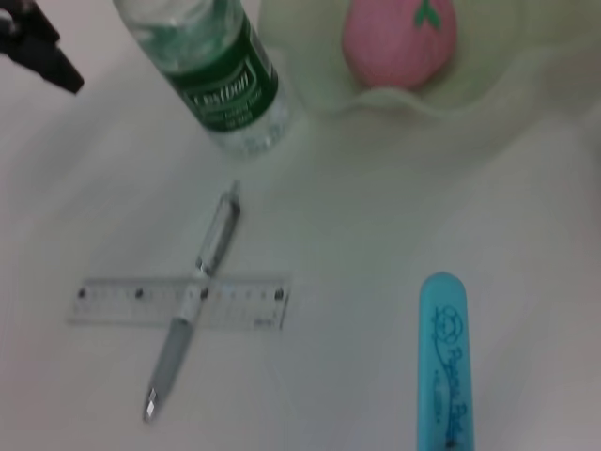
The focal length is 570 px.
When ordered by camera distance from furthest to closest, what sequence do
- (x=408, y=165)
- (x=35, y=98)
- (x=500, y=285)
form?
(x=35, y=98), (x=408, y=165), (x=500, y=285)

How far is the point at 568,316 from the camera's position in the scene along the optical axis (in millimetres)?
267

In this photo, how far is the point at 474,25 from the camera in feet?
1.190

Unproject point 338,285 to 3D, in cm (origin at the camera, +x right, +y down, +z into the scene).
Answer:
(1.8, 3.2, 31.4)

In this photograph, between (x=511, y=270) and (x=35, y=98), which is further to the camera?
(x=35, y=98)

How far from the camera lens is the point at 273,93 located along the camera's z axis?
35.1cm

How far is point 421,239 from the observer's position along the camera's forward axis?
0.310 metres

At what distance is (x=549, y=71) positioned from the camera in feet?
1.087

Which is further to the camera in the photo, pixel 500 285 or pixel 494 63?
pixel 494 63

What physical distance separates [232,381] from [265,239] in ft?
0.282

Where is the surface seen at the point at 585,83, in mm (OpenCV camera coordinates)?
(156, -80, 321)

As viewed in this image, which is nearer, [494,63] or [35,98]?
[494,63]

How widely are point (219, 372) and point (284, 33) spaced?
0.204m

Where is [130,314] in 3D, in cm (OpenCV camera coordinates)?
(-10.8, 5.3, 34.9)

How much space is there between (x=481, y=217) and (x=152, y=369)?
7.97 inches

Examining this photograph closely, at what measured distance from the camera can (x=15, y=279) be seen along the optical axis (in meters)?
0.398

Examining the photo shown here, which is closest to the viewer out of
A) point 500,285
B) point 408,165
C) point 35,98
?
point 500,285

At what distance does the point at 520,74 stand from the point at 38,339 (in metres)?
0.324

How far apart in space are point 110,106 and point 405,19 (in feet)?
0.816

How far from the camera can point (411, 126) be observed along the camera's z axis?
347 mm

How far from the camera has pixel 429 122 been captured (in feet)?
1.127

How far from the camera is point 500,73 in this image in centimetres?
34.1

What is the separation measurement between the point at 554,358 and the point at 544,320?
1.8 cm
